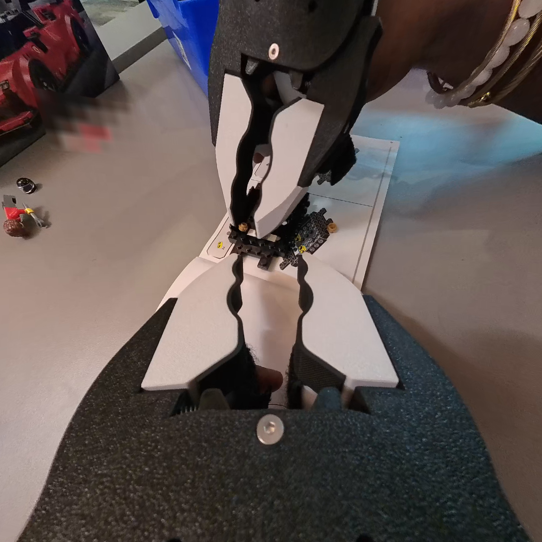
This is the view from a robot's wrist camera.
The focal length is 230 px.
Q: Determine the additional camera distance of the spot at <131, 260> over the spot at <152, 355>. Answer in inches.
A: 4.8 inches.
